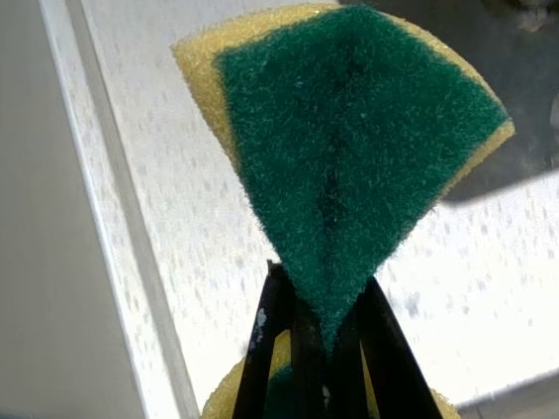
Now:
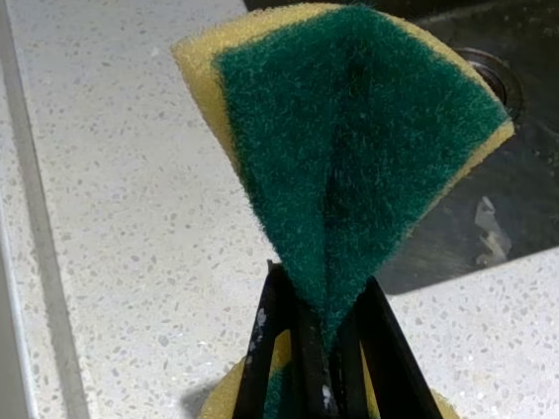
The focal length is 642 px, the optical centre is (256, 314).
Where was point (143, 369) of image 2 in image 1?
[223, 291]
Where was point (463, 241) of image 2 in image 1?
[537, 142]
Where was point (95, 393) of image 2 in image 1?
[181, 314]
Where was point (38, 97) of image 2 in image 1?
[103, 36]
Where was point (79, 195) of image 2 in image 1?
[151, 130]
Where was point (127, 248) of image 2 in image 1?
[199, 177]
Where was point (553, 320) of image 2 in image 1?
out of view
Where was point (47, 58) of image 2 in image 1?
out of view
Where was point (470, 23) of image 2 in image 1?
out of view
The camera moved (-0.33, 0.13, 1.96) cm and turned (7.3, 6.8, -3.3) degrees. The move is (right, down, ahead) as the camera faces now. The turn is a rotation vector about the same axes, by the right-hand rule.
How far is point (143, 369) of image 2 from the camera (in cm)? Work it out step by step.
Match in image 1: (223, 291)
Lens distortion: small
Corrected for the turn = (223, 291) rotated by (-7.3, -6.8, 3.3) degrees = (144, 369)
Shift in x = 144 − 143 = 1 px, too small to triangulate
Depth ≈ 30.3 cm
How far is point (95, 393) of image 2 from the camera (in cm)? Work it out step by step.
Match in image 1: (181, 314)
Lens distortion: small
Corrected for the turn = (181, 314) rotated by (-7.3, -6.8, 3.3) degrees = (99, 390)
Shift in x = 99 − 95 = 4 px, too small to triangulate
Depth ≈ 29.9 cm
